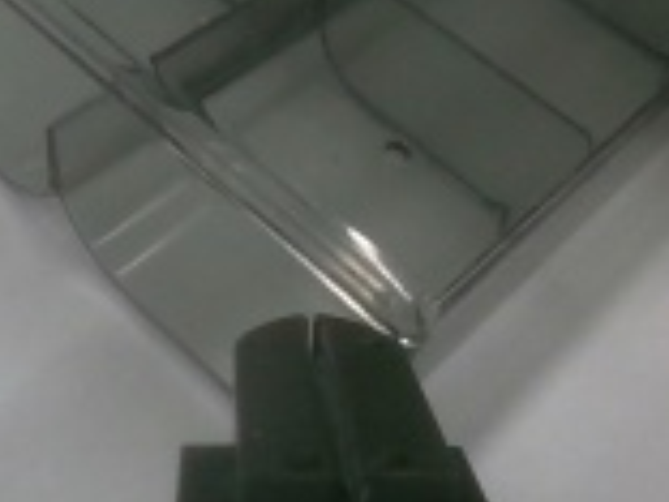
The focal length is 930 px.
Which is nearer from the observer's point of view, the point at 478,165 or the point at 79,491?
the point at 79,491

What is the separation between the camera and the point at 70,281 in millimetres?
147

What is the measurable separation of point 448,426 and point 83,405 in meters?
0.06

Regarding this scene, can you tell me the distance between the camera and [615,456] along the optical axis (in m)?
0.15

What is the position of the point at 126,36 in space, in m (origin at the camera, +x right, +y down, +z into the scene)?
(-0.040, -0.041, 0.179)

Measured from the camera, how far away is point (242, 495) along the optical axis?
0.246ft

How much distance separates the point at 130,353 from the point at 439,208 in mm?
62

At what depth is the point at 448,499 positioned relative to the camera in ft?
0.25

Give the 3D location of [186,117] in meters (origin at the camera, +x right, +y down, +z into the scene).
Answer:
(-0.018, -0.016, 0.111)

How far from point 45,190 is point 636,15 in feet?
0.43

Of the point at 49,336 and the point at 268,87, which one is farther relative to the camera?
the point at 268,87

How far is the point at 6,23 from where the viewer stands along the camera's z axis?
12.0 cm

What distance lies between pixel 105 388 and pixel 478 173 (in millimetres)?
80

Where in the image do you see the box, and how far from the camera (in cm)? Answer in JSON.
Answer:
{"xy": [383, 62], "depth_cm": 18.7}

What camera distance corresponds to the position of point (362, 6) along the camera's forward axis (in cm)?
18.7

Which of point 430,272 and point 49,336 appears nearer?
point 49,336

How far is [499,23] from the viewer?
201 millimetres

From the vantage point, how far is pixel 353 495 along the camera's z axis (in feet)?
0.24
